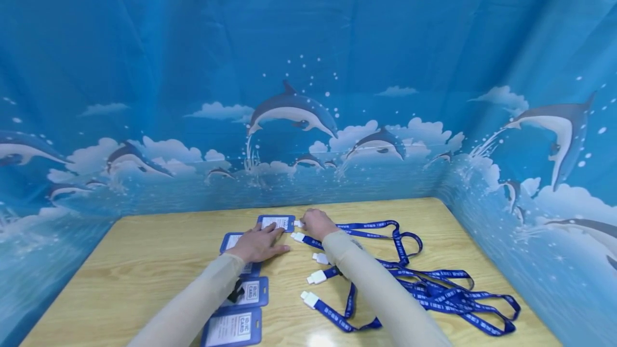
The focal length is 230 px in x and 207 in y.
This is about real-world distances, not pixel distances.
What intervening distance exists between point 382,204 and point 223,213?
1.644 ft

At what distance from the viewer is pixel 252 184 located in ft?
2.065

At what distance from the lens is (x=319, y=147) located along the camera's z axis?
0.548 metres

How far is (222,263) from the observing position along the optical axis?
433 millimetres

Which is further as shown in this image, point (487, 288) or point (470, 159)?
point (470, 159)

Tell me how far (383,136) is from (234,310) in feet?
1.752

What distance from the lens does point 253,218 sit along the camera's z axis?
690 millimetres

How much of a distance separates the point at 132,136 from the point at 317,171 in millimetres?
428

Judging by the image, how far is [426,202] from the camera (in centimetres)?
75.3

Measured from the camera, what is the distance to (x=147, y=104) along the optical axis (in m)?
0.443

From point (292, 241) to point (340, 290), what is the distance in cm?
17.8

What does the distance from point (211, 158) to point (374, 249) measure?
1.574 feet

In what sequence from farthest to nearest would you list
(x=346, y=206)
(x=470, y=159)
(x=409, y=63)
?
(x=346, y=206), (x=470, y=159), (x=409, y=63)

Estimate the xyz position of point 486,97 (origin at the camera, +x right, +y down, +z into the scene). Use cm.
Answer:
(38.2, -18.1, 49.3)

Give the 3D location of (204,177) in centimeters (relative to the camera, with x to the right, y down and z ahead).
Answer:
(-26.8, 1.0, 58.8)

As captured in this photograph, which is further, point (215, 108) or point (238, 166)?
point (238, 166)

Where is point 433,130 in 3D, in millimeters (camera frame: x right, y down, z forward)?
(296, -113, 542)

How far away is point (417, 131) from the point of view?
542 mm

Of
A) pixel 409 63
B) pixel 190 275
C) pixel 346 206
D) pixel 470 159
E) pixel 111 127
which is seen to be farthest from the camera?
pixel 346 206

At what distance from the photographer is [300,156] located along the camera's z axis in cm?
56.9

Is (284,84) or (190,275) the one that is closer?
(284,84)

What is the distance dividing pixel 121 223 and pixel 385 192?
780 millimetres

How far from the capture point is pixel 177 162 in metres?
0.535
